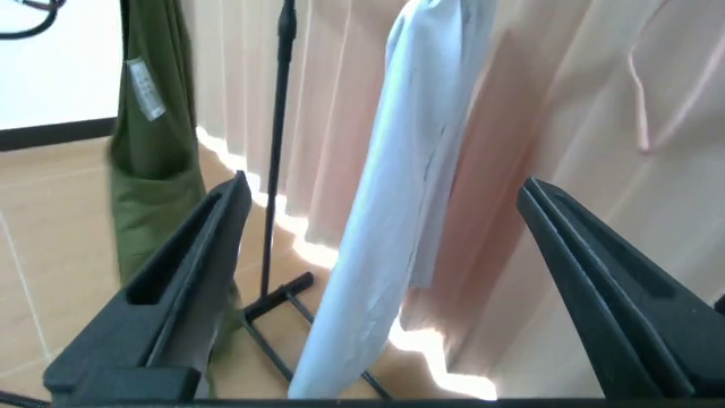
**i need the depth for the spot at (213, 166)
Give it in centimeters. Digits only.**
155.4

**Depth of the spot at (509, 124) from the viewer? Give it in centimeters. Digits only.**
74.8

**how far away is the spot at (629, 116) from the camera in this shot
Give it in centimeters. Digits only.**
61.8

**For my depth test, please say which of the spot at (257, 308) and the spot at (514, 223) is the farther object.**
spot at (257, 308)

**Please report the distance between the lens and the spot at (679, 247). Give it in centimeters. Digits only.**
63.2

**distance from camera to the spot at (501, 92)? Give it in centimeters. Digits only.**
73.4

**how far is it the spot at (679, 247) to the spot at (213, 166)
Give it in centimeters. Digits only.**
152.5

